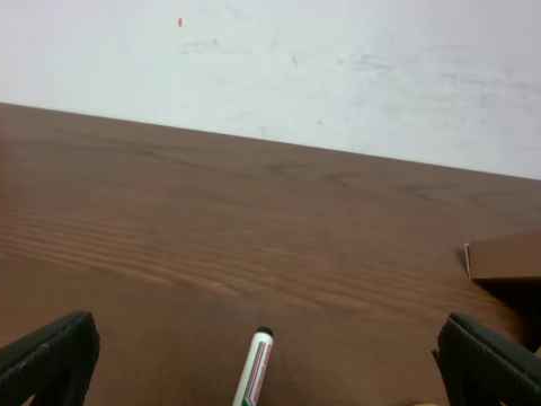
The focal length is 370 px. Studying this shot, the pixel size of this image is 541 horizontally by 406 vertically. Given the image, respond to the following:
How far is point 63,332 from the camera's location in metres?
0.081

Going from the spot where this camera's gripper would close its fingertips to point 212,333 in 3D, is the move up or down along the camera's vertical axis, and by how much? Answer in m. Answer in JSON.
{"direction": "down", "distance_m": 0.069}

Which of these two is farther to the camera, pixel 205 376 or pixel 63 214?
pixel 63 214

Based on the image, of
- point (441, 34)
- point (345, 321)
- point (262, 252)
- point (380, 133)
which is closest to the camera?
point (345, 321)

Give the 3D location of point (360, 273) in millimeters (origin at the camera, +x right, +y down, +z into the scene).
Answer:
(90, 71, 369)

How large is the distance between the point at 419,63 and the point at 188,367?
50.3 centimetres

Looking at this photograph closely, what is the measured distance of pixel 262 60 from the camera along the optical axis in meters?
0.558

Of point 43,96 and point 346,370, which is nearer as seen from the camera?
point 346,370

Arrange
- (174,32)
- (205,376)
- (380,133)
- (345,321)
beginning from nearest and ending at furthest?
(205,376)
(345,321)
(174,32)
(380,133)

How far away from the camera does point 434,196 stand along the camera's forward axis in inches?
20.55

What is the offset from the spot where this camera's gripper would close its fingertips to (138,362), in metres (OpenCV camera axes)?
(-0.093, 0.081, 0.165)

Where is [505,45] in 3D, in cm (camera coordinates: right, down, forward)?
(32.5, -21.8, 50.8)

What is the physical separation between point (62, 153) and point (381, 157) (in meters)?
0.492

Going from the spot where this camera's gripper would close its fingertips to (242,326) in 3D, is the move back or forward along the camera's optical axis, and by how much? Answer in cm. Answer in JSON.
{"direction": "forward", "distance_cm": 20.3}

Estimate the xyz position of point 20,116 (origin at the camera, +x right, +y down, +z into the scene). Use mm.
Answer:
(-420, -145, 602)

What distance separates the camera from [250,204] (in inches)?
17.84

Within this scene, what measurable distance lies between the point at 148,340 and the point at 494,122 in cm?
57.1

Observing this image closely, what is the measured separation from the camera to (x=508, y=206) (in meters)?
0.521

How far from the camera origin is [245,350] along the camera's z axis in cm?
28.0

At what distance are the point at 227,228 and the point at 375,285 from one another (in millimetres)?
167

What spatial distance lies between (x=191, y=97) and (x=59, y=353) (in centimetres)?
56.8

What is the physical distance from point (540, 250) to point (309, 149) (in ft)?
1.230

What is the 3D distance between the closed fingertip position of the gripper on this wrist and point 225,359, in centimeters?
19.7

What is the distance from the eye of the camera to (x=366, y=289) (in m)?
0.351

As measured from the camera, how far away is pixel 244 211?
440 mm

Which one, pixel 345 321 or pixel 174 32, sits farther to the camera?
pixel 174 32

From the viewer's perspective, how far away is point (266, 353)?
0.872 ft
